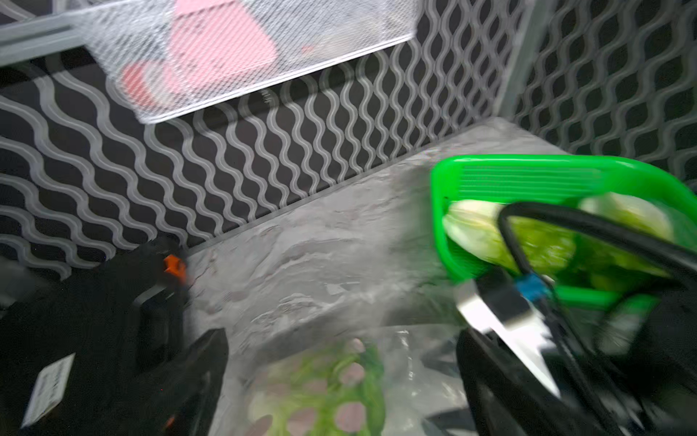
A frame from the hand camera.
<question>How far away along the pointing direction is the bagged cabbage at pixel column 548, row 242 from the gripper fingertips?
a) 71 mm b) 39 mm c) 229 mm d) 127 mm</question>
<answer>c) 229 mm</answer>
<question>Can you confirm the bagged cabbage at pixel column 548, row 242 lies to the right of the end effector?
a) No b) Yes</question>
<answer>b) Yes</answer>
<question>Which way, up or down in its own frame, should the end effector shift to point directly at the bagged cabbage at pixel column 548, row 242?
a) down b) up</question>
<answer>a) down</answer>
